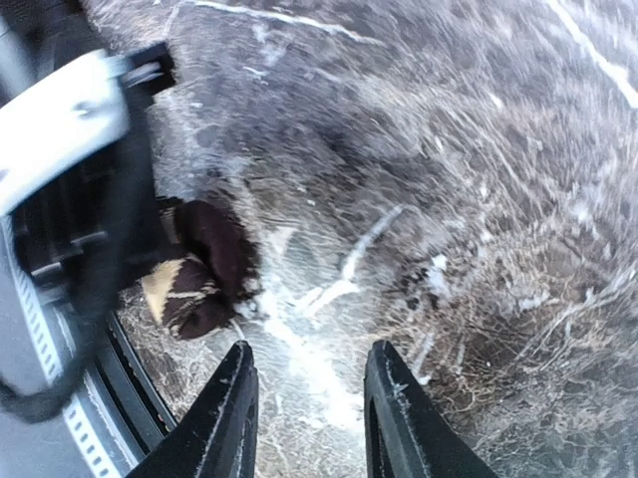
[request] What is the distance between the camera and the spot at [516, 320]? Use a full sentence.
[reply] In this image, the depth of the spot at [516, 320] is roughly 5.2 in.
[request] I'm trying to figure out if the spot at [417, 321] or the spot at [253, 151] is closer to the camera. Which? Use a full sentence.
[reply] Looking at the spot at [417, 321] and the spot at [253, 151], the camera sits closer to the spot at [417, 321].
[request] I need to know which of the spot at [325, 248] and the spot at [164, 186] is farther from the camera. Use a full sentence.
[reply] Between the spot at [325, 248] and the spot at [164, 186], the more distant from the lens is the spot at [164, 186].
[request] Need depth of the spot at [501, 199] from the camera. Use a full sentence.
[reply] From the viewpoint of this photo, the spot at [501, 199] is 5.5 in away.
[request] Straight-line distance, the spot at [83, 26] to the spot at [501, 199]? Use a full sentence.
[reply] distance from the spot at [83, 26] to the spot at [501, 199] is roughly 7.5 in
[request] Estimate the distance that separates the spot at [325, 248] and the spot at [253, 151]. Use a full sentence.
[reply] The direct distance between the spot at [325, 248] and the spot at [253, 151] works out to 2.7 in.
[request] Roughly how far is the spot at [164, 186] from the spot at [516, 320] in the actual scene? Use a full sentence.
[reply] Measured point to point, the spot at [164, 186] and the spot at [516, 320] are 8.4 in apart.
